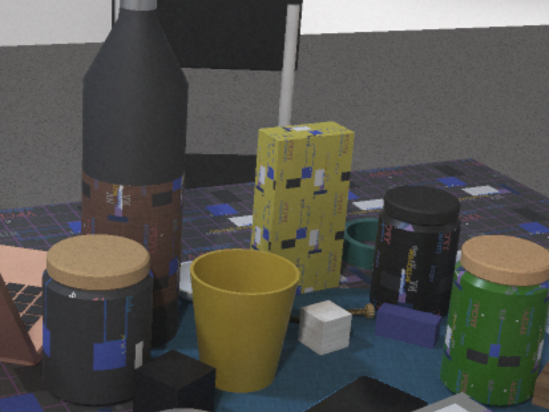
From the lens, the cube @ x=173, y=384 is about 83.8cm away.
The photo places the block @ x=325, y=327 at a depth of 98.3cm.
Of the surface at x=463, y=362 and the surface at x=352, y=237, the more remote from the camera is the surface at x=352, y=237.
Between the block @ x=325, y=327 and the cube @ x=173, y=384, the distance is 19.1cm.
